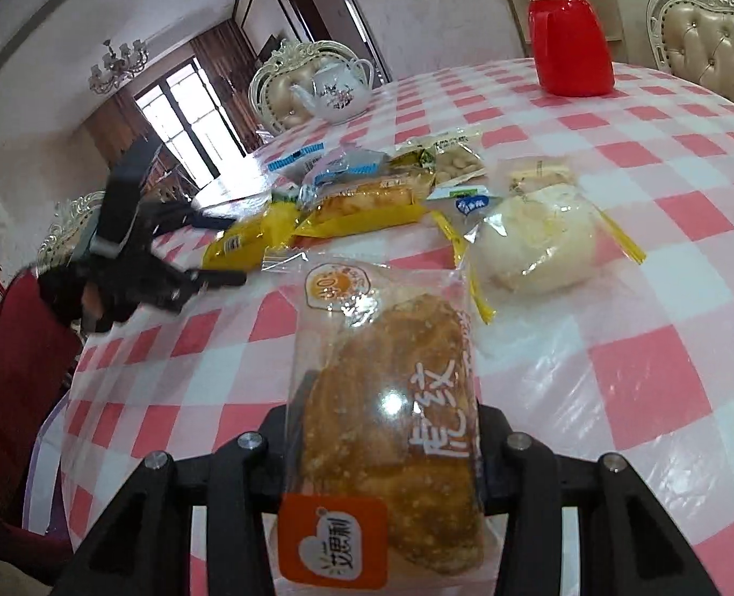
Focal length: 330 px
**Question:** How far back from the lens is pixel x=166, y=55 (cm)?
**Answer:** I'd estimate 327.8 cm.

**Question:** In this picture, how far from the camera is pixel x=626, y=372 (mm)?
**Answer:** I'd say 116 mm.

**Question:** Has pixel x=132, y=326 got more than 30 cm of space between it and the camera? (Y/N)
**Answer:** Y

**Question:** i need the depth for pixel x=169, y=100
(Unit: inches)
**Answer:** Pixel x=169, y=100 sits about 145.8 in away.

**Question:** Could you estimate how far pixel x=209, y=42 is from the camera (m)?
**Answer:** The depth is 3.349 m.

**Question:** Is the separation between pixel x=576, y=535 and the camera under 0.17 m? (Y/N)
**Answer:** Y

